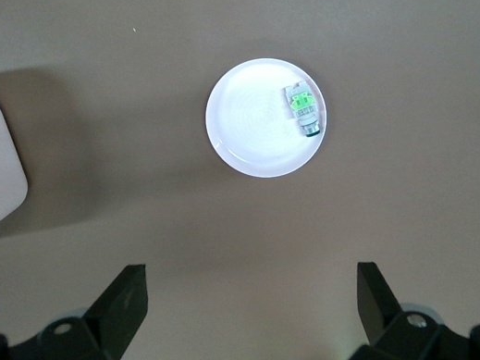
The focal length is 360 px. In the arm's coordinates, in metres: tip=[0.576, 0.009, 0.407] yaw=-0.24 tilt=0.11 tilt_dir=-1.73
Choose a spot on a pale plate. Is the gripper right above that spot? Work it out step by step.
Pale plate: at (252, 126)
Where the gripper would land: (263, 119)
Error right in the image ≈ -0.018 m
Error up in the image ≈ -0.011 m
Image right, in the arm's axes = (cos(yaw), sin(yaw)) = (cos(-0.24), sin(-0.24)) = (0.971, -0.238)
Image up, in the arm's axes = (-sin(yaw), cos(yaw)) = (0.238, 0.971)
Move = error right × image right + error up × image up = -0.018 × (0.971, -0.238) + (-0.011) × (0.238, 0.971) = (-0.020, -0.006) m
New position = tip + move = (0.576, 0.009) + (-0.020, -0.006) = (0.556, 0.003) m
Length of the move = √((-0.020)² + (-0.006)²) = 0.021 m
Lined up (within 0.02 m)? 0.021 ≥ 0.02, so no
